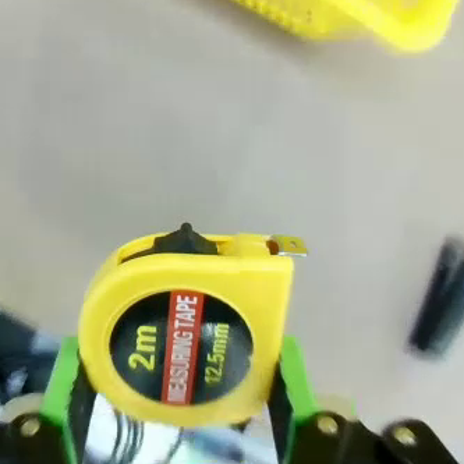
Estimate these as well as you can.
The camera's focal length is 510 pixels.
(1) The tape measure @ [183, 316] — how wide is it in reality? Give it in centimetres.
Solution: About 4.9 cm.
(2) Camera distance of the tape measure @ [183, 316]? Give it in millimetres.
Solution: About 119 mm.
